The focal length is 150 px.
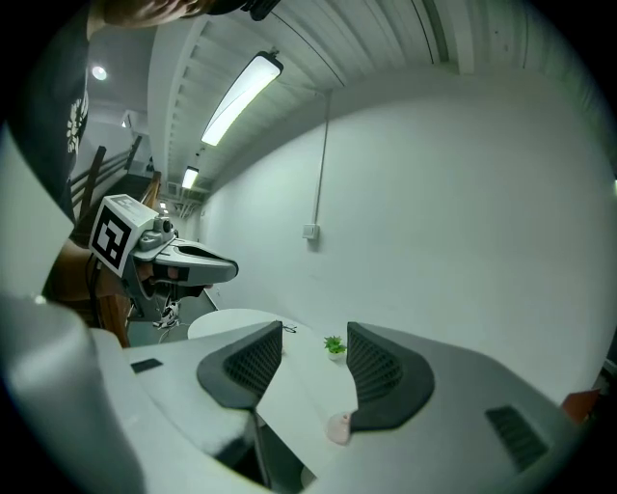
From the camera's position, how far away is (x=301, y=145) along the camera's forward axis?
102.9cm

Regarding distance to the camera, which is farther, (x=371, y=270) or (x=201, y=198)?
(x=201, y=198)

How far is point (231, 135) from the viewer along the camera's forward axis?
4.947 feet

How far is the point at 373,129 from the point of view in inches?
26.07

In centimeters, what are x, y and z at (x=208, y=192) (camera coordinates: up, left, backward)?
(140.8, 252.4, -310.4)

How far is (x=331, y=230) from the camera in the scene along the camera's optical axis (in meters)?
0.80

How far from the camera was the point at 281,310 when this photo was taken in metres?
1.00

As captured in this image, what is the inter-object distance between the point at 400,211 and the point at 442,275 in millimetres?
321

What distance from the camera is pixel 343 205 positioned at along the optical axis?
0.76m

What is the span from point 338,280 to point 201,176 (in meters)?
3.73

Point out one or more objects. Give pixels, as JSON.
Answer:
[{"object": "container", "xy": [340, 426]}]

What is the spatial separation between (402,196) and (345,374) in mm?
785

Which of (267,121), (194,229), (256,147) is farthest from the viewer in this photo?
(194,229)

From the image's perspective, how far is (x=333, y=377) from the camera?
1.429 feet

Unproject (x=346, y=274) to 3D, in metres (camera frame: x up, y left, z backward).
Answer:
(-0.132, -0.189, -0.716)

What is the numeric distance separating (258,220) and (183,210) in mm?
4777

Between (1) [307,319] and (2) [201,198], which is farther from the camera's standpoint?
(2) [201,198]

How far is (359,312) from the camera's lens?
652 mm
